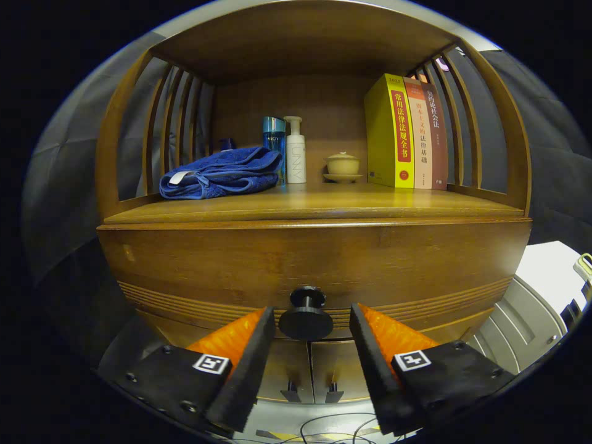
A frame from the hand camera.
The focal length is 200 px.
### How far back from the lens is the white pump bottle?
420 millimetres

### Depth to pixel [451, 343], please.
56 millimetres

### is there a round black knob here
Yes

